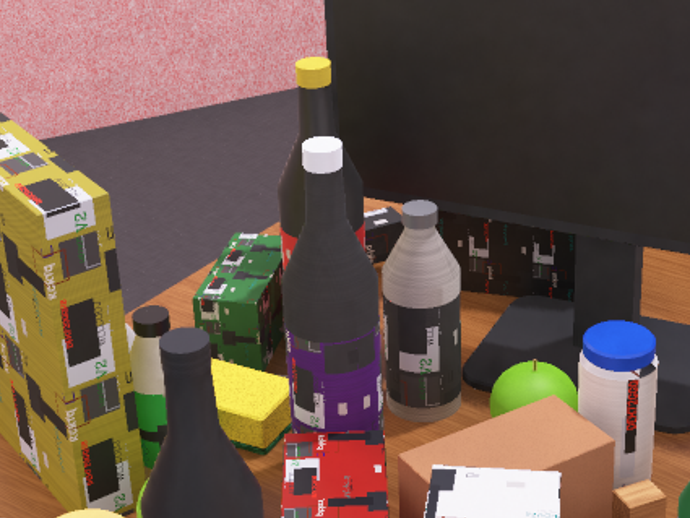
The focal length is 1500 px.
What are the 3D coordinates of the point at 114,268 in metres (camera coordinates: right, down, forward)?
(-0.174, 0.007, 1.126)

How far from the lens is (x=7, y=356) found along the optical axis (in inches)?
48.94

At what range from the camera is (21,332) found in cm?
118.7

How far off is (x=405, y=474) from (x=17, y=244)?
341mm

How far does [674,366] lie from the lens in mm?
1368

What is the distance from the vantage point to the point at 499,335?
142.8 cm

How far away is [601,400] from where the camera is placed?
46.01 inches

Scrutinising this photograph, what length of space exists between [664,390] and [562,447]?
22.9cm

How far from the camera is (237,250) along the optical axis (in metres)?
1.458

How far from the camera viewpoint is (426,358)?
129.2 cm

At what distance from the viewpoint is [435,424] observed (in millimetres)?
1321

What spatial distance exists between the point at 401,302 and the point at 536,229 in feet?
0.811

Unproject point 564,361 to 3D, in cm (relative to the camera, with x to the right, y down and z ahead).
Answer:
(20.1, 9.4, 138.3)

